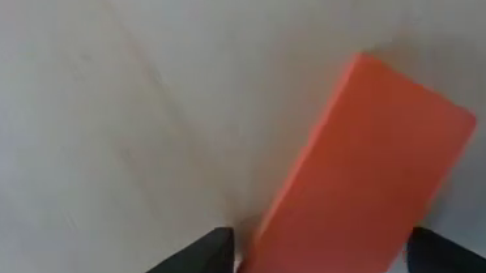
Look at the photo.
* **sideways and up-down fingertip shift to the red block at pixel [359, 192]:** Right 1 cm, then up 2 cm
